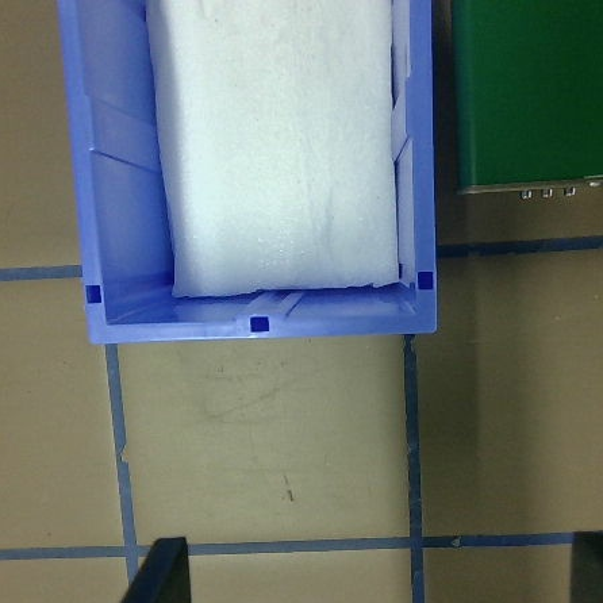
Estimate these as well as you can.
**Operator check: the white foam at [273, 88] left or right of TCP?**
left

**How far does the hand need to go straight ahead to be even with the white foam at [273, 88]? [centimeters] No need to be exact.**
30 centimetres

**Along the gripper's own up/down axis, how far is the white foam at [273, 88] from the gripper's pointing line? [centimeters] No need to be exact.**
up by 19 centimetres

